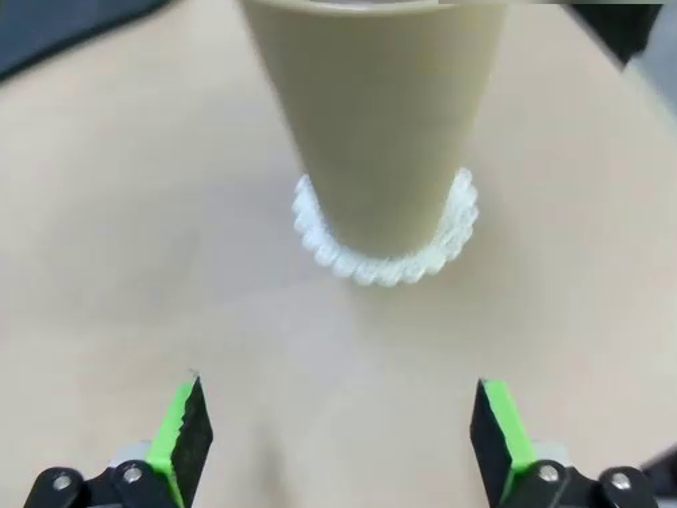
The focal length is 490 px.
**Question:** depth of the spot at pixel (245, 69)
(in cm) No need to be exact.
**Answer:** 32cm

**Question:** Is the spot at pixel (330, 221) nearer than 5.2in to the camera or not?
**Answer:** no

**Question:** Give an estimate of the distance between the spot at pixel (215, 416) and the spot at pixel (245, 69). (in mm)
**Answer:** 230mm

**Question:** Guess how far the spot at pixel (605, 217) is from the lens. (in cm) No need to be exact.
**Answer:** 25cm

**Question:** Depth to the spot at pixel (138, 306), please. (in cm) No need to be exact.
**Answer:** 25cm

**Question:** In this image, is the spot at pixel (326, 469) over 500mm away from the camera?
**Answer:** no

